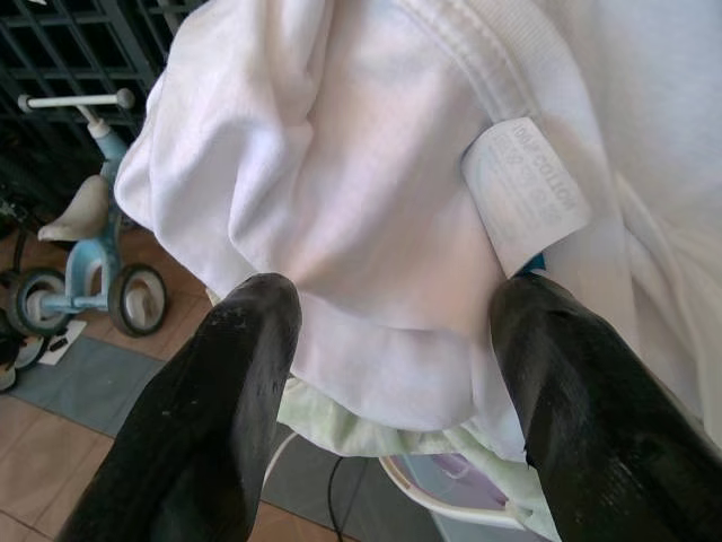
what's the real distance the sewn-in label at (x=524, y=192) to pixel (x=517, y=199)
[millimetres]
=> 2 millimetres.
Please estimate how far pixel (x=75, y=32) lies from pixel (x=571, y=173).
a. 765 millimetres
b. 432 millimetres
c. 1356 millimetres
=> c
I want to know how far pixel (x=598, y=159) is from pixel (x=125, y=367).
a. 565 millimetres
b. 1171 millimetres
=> b
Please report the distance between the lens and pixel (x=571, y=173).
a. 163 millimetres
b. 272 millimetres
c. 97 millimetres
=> c
